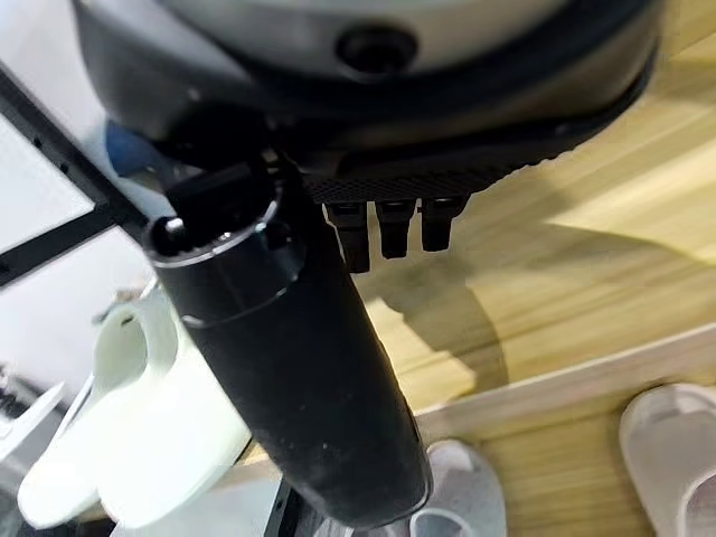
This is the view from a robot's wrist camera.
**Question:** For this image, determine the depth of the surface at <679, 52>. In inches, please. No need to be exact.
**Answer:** ~8 inches

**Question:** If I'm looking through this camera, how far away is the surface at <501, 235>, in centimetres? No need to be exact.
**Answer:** ~21 centimetres

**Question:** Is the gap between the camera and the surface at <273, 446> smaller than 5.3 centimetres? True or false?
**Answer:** false

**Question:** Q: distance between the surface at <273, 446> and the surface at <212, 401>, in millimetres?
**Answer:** ~147 millimetres

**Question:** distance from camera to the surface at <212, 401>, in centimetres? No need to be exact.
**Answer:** ~20 centimetres

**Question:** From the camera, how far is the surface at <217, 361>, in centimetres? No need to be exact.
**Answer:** ~7 centimetres

